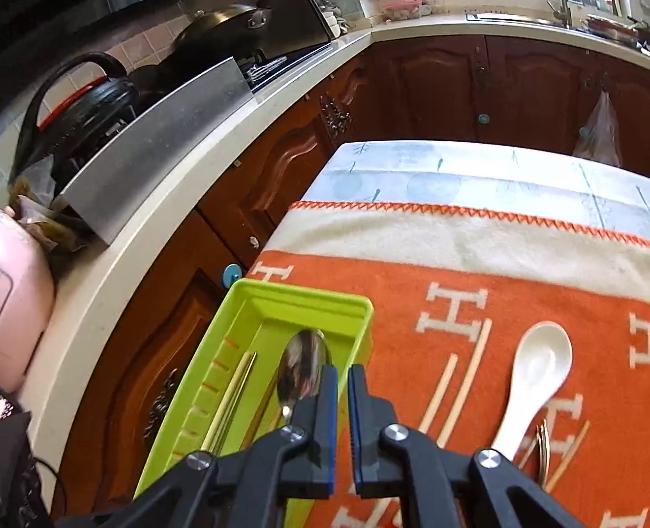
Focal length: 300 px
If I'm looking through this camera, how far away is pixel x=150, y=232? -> 27.9 cm.
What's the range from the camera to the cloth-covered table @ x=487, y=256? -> 22.2 cm.
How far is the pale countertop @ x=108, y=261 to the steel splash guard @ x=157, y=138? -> 16.9 cm.
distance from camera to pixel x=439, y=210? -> 27.1 cm.
